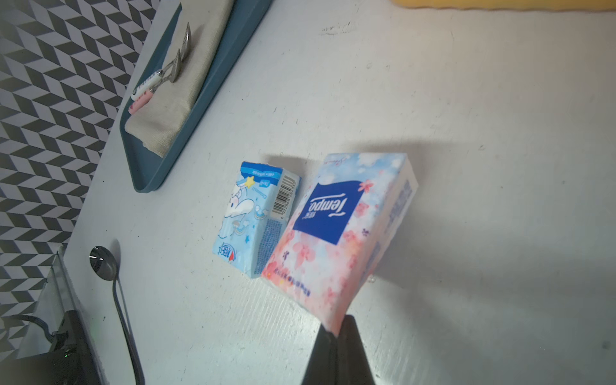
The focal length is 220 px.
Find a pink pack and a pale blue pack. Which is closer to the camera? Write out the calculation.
Pink pack: at (337, 229), depth: about 8.6 cm
Pale blue pack: at (256, 217), depth: about 14.6 cm
Comparison: 8.6 < 14.6
Answer: pink pack
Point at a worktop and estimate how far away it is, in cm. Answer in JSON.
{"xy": [466, 133], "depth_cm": 11.9}
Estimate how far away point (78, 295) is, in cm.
35.0
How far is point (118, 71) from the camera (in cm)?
47.8
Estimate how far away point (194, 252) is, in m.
0.221
